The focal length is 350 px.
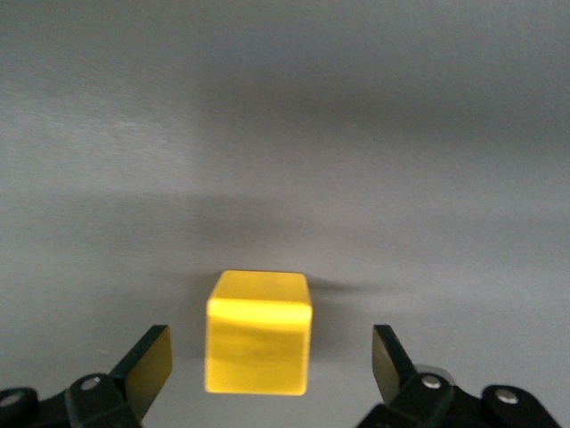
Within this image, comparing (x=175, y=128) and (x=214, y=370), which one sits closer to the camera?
(x=214, y=370)

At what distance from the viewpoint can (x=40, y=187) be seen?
0.200m

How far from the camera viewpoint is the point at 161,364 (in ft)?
0.463

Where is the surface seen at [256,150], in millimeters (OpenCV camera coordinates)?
(-18, -38, 201)

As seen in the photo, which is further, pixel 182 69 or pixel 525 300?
pixel 525 300

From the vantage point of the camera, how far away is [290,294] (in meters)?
0.177

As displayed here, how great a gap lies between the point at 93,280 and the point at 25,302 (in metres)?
0.044

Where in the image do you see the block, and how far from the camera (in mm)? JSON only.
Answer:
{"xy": [257, 332], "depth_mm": 163}

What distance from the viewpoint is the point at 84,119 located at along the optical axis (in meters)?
0.196

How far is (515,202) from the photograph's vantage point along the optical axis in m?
0.211

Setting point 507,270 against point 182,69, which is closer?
point 182,69

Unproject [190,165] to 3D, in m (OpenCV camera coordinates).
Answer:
(-0.057, -0.029, 0.201)

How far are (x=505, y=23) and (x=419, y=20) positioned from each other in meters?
0.050

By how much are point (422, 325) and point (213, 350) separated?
0.134 meters

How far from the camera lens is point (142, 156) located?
200 mm

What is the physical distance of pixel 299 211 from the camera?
20.7 centimetres

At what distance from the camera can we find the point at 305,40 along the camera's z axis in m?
0.194
